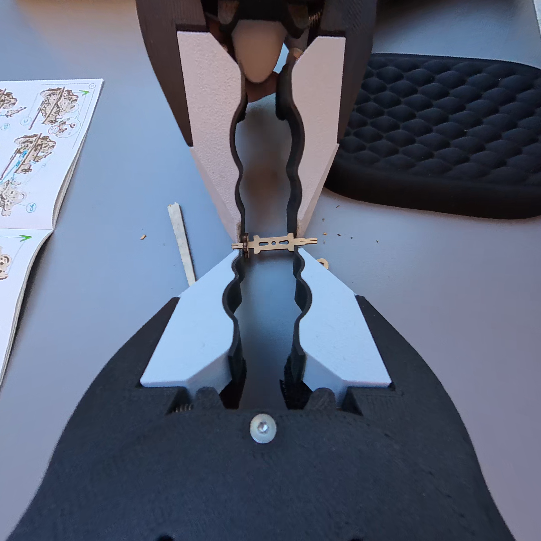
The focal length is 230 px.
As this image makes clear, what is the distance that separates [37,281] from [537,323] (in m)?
0.324

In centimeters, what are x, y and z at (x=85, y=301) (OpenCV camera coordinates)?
(-12.5, 2.1, 15.3)

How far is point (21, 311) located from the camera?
0.504 ft

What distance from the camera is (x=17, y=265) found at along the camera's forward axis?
0.155m

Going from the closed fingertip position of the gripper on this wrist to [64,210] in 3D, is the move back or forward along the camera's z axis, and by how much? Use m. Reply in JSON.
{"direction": "forward", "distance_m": 0.022}

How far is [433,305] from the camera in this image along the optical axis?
0.141 metres

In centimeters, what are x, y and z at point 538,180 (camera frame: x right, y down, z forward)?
(16.4, -5.5, 13.9)

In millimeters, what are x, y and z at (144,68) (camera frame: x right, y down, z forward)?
(-118, -189, 213)

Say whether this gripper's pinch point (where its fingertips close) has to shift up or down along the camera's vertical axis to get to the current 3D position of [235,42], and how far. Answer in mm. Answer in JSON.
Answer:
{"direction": "up", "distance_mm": 95}

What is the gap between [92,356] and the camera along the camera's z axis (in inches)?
5.63

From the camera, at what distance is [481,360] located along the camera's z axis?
0.131m

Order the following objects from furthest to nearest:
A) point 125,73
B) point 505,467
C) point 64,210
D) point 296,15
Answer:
point 125,73
point 64,210
point 505,467
point 296,15

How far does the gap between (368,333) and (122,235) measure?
174mm

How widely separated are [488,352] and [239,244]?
16.0 centimetres

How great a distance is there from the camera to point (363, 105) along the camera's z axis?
6.49 inches

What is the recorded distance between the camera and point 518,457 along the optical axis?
0.386 feet

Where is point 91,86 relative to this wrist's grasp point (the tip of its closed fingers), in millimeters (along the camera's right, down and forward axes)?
(-165, -156, 57)

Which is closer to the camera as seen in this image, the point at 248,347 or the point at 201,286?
the point at 201,286

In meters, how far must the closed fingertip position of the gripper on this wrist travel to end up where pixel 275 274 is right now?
0.018

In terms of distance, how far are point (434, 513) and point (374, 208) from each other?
0.157m

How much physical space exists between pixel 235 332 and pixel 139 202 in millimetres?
149

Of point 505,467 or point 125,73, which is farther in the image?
point 125,73

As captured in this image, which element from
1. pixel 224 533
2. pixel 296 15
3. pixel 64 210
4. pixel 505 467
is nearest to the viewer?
pixel 224 533

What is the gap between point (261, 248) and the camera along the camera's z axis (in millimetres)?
142

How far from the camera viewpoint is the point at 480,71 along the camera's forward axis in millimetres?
166

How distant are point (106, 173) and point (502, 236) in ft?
0.960
